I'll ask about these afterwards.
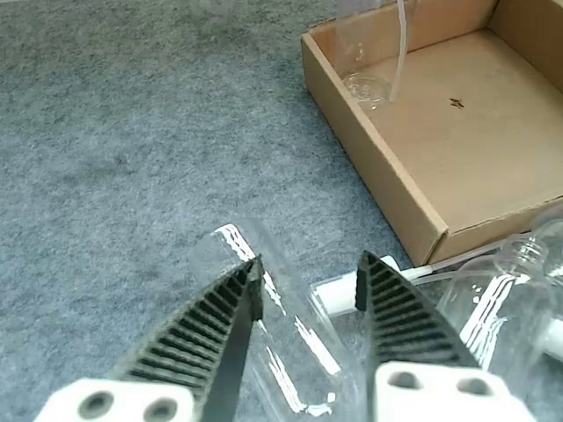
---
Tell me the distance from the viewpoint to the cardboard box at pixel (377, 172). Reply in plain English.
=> The camera depth at the cardboard box at pixel (377, 172) is 208 millimeters.
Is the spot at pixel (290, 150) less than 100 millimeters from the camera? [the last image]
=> no
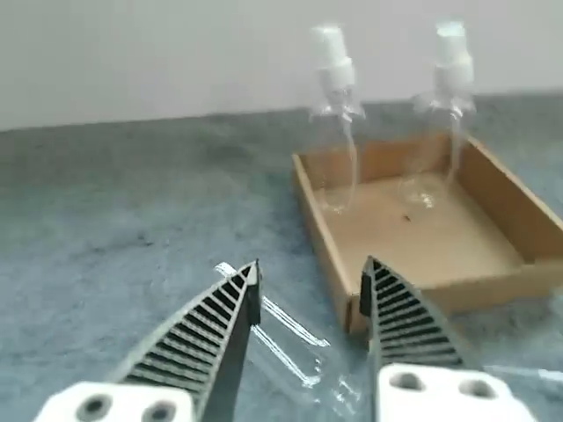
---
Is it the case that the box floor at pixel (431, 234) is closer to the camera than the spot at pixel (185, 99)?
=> yes
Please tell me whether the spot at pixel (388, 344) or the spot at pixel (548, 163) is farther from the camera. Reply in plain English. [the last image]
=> Between the spot at pixel (388, 344) and the spot at pixel (548, 163), the more distant from the lens is the spot at pixel (548, 163).
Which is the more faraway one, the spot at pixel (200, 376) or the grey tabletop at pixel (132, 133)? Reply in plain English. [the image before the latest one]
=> Given the spot at pixel (200, 376) and the grey tabletop at pixel (132, 133), the farther one from the lens is the grey tabletop at pixel (132, 133).
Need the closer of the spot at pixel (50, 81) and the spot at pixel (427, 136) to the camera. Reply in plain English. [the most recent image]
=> Between the spot at pixel (50, 81) and the spot at pixel (427, 136), the lens is nearest to the spot at pixel (427, 136).
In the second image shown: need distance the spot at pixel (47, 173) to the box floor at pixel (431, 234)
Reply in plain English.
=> A string stretched from the spot at pixel (47, 173) to the box floor at pixel (431, 234) would measure 358 millimeters.
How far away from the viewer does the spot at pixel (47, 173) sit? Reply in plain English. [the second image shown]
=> From where the picture was taken, the spot at pixel (47, 173) is about 389 millimeters away.
